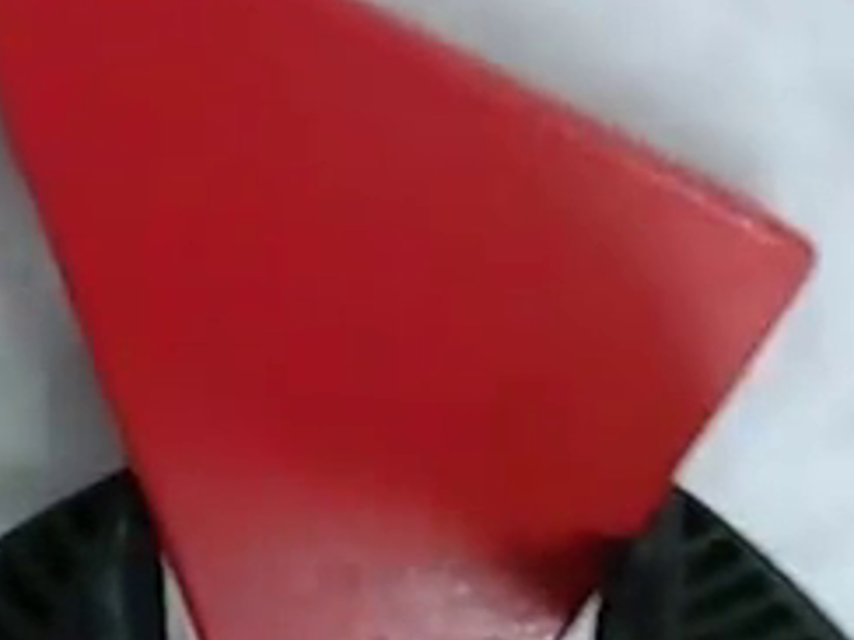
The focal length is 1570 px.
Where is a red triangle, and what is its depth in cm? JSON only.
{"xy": [421, 330], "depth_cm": 11.7}
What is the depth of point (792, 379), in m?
0.13
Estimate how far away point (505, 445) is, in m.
0.12
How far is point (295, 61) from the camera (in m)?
0.11
